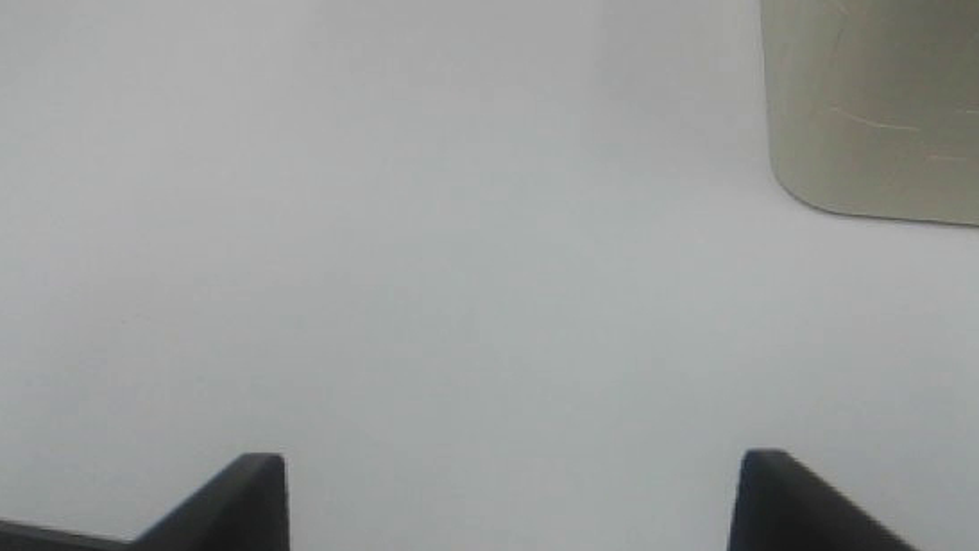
Tell me whether the beige basket located at [920, 47] is above or below the gripper axis in the wrist view, and how far. 3.7 centimetres up
What's the sideways correction so the jaws line up with the beige basket located at [920, 47]? 15.0 centimetres right
